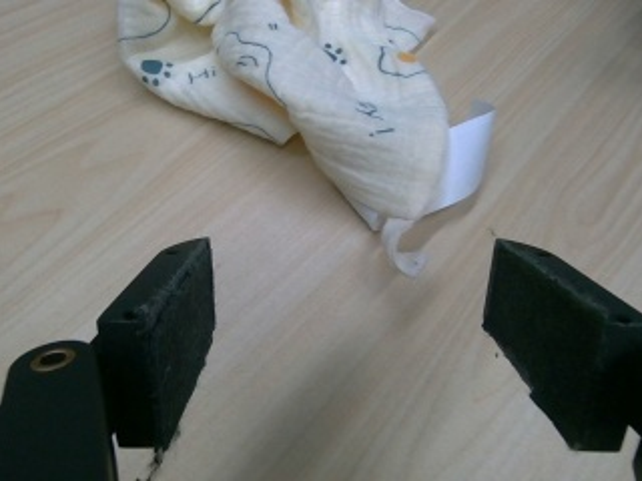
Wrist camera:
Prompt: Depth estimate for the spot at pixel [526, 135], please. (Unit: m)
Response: 0.216 metres.

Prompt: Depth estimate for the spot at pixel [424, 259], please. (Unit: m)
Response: 0.178 metres.

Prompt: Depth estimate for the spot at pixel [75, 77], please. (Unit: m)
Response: 0.215 metres.

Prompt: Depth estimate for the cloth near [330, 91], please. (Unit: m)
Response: 0.173 metres.

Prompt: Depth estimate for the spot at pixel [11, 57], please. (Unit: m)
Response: 0.218 metres.

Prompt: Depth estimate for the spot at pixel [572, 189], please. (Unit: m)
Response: 0.201 metres.

